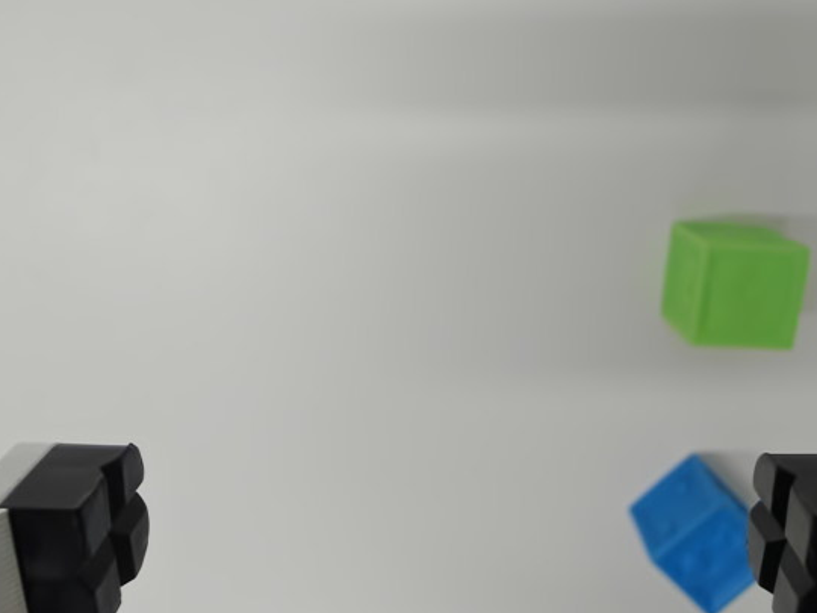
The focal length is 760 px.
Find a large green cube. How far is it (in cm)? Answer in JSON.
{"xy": [736, 276], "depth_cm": 39.4}
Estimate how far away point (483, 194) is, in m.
0.430
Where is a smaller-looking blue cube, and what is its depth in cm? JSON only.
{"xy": [692, 522], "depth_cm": 42.5}
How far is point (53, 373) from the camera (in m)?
0.447
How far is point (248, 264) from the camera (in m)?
0.436
